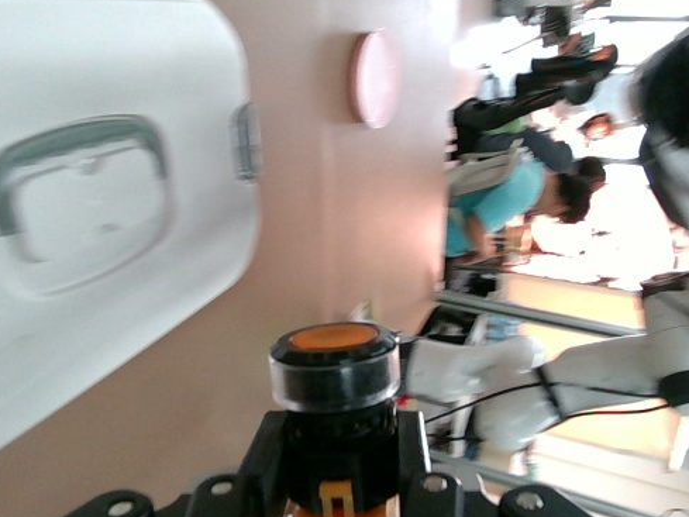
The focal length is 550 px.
Estimate how far the spot at pixel (192, 350) lies from the switch near (334, 385) in the physical scene. Reply in plain English.
Answer:
The switch near (334, 385) and the spot at pixel (192, 350) are 0.603 meters apart.
Estimate the distance from the camera to the spot at pixel (64, 128). Reply in plain English.
Answer:
The spot at pixel (64, 128) has a depth from the camera of 0.310 meters.
How far does the camera sit from the switch near (334, 385)? Reply in plain English.
Answer:
From the viewpoint of this photo, the switch near (334, 385) is 0.131 meters away.
whether the spot at pixel (62, 458) is farther from the viewer than the spot at pixel (192, 350)
Answer:
No.
How much more distant than the spot at pixel (684, 238) is the spot at pixel (190, 451)? Reply in plain English.
Answer:
The front-to-back separation from the spot at pixel (684, 238) back to the spot at pixel (190, 451) is 0.340 meters.
How much distance lies between the spot at pixel (684, 238) and the spot at pixel (190, 451), point to point? Reply in plain English.
Answer:
Taking depth into account, the spot at pixel (684, 238) and the spot at pixel (190, 451) are 0.624 meters apart.
Find the distance between the spot at pixel (257, 106) and the camera. Reply in plain English.
Answer:
The spot at pixel (257, 106) lies at roughly 0.727 meters from the camera.
